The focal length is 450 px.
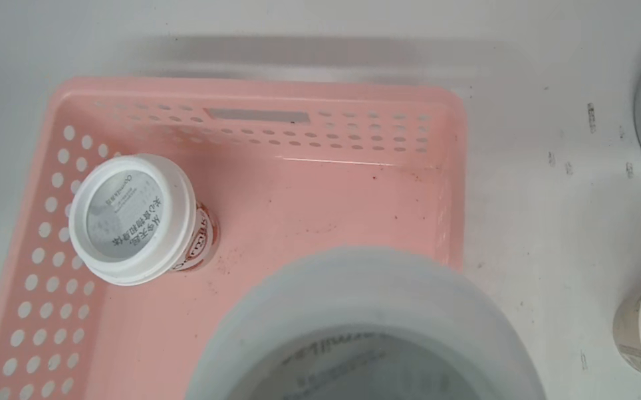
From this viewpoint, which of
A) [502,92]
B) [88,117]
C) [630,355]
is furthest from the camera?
[502,92]

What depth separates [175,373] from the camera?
311 millimetres

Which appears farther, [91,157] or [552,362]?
[91,157]

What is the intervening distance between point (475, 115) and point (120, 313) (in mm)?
292

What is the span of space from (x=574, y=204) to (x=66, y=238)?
34.3 centimetres

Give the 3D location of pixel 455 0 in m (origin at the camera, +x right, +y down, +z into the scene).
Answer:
(0.112, -0.153, 0.355)

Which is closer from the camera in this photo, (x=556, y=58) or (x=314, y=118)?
(x=314, y=118)

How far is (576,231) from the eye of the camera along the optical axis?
297 millimetres

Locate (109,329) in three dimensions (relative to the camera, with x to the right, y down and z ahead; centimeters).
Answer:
(-14.9, 8.6, 32.6)

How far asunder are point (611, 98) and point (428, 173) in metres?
0.144

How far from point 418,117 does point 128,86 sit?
176 millimetres

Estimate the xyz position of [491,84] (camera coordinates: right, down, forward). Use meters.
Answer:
(0.132, -0.082, 0.331)

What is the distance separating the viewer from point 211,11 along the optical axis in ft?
1.266

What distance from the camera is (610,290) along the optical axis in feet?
0.939

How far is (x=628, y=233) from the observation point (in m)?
0.293

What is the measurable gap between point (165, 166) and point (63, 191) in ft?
0.265

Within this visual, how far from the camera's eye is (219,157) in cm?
34.1

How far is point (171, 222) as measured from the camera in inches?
10.20

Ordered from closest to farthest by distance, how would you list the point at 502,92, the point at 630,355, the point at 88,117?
the point at 630,355 < the point at 88,117 < the point at 502,92

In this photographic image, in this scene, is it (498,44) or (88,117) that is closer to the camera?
(88,117)

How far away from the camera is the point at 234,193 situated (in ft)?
1.094

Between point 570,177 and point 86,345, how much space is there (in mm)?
354

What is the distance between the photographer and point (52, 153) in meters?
0.289
